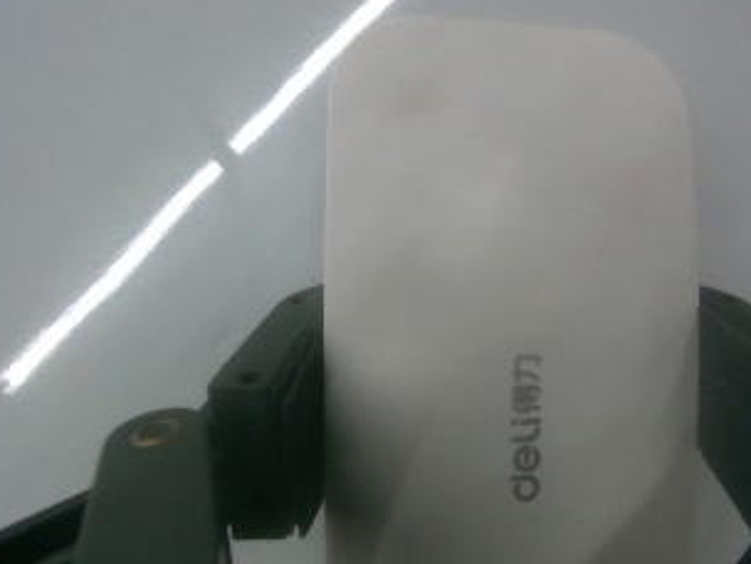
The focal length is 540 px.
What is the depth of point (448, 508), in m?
0.083
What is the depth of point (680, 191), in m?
0.090
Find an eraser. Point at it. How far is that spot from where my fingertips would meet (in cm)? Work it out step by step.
Where the fingertips would meet: at (500, 322), depth ≈ 11.4 cm
Eraser: at (512, 298), depth ≈ 8.5 cm
Forward = object depth - fingertip depth = 8.5 - 11.4 = -2.9 cm
Right of the fingertips ≈ -0.1 cm
Down from the fingertips ≈ -0.6 cm
Total distance = √(forward² + right² + down²) = √((-2.9)² + (-0.1)² + (-0.6)²) = 3.0 cm
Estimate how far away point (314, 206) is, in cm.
13.1
